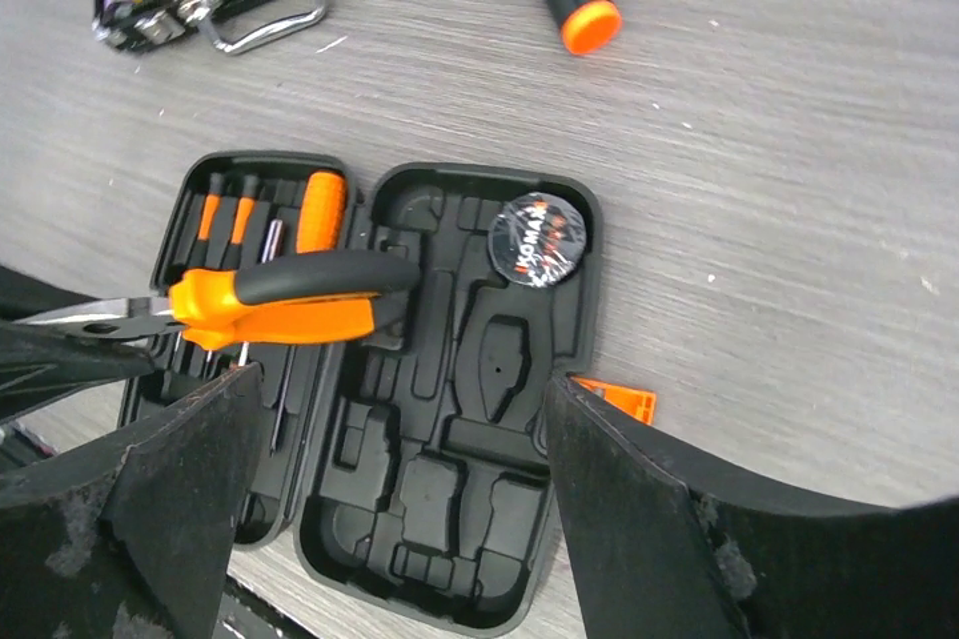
the round tape measure near column 536, row 233 breadth (millimeters):
52
less depth (the pliers near column 308, row 298 vs the round tape measure near column 536, row 233):
pliers
the tool case near column 402, row 478 distance to camera (millimeters):
339
